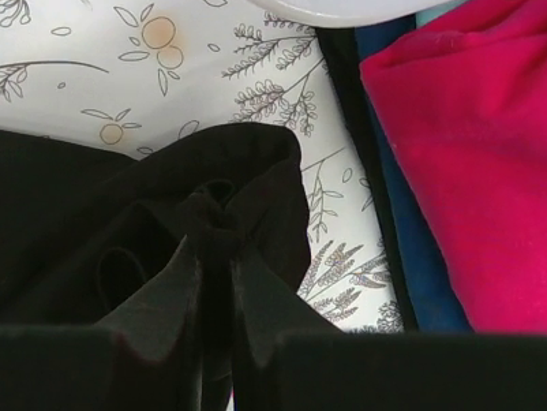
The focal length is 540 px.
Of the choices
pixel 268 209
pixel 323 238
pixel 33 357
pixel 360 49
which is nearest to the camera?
pixel 33 357

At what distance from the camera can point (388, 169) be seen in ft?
0.69

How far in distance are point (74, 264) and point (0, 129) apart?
5.7 centimetres

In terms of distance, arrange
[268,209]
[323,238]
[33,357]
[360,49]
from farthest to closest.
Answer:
[323,238], [360,49], [268,209], [33,357]

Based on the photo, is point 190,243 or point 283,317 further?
point 190,243

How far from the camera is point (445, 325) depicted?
23.0 cm

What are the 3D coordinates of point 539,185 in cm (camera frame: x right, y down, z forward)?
(8.0, -0.6, 16.9)

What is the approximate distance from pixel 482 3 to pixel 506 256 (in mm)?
83

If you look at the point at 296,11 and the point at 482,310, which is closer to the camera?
the point at 296,11

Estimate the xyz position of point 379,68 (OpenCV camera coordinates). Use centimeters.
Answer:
(3.5, -4.6, 18.0)

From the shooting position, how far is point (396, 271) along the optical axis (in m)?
0.24

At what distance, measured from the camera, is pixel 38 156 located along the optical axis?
0.626 feet

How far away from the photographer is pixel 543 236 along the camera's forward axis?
18.0 centimetres

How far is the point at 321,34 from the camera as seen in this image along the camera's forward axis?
0.20 metres

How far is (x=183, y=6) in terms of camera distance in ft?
0.64

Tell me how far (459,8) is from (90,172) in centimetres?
14.1

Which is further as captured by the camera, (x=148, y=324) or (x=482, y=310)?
(x=482, y=310)

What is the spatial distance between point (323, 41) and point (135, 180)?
0.292 feet

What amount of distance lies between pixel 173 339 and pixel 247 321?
0.01 m

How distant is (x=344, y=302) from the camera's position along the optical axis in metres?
0.25

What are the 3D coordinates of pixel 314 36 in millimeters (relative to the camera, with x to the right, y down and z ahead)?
(16, -67, 210)

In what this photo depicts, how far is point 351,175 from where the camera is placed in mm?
230

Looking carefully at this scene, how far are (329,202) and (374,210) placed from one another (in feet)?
0.07
